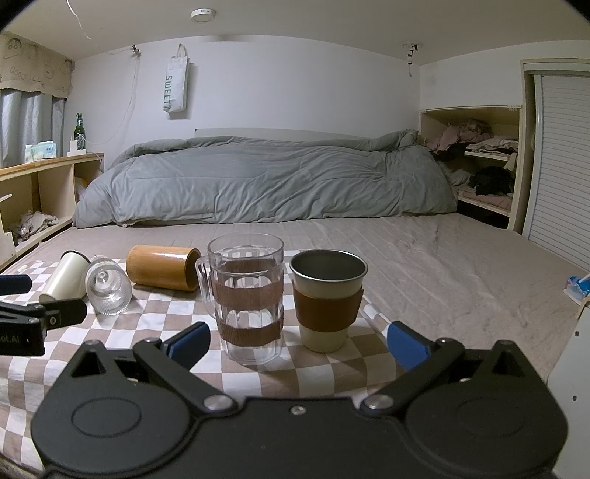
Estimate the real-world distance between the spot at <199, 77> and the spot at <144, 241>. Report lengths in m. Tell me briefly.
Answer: The distance of the spot at <199, 77> from the spot at <144, 241> is about 0.98 m.
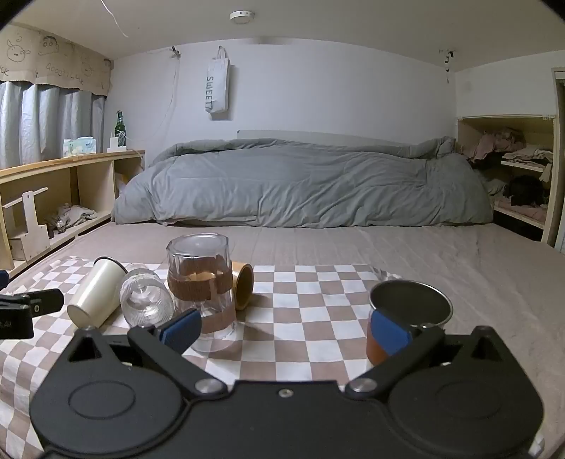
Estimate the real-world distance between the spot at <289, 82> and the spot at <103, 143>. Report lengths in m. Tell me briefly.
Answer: The distance of the spot at <289, 82> from the spot at <103, 143> is about 1.20 m.
